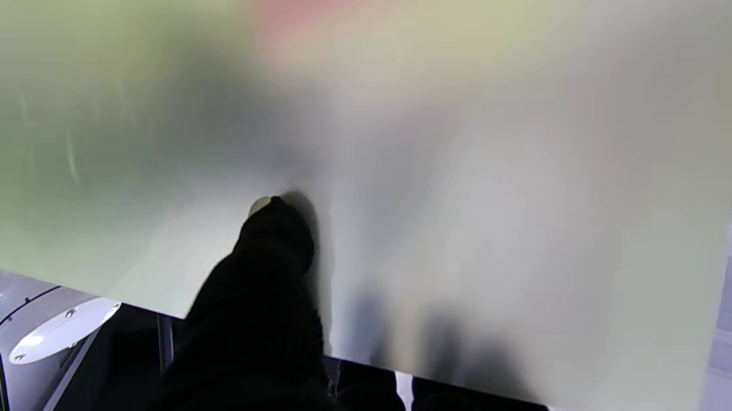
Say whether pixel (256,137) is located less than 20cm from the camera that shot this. yes
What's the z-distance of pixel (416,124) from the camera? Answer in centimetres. 10.6cm
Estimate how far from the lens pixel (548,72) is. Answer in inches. 3.8in
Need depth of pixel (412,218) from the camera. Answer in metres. 0.108m
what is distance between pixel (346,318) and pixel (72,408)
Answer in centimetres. 403.7cm
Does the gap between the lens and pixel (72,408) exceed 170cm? yes
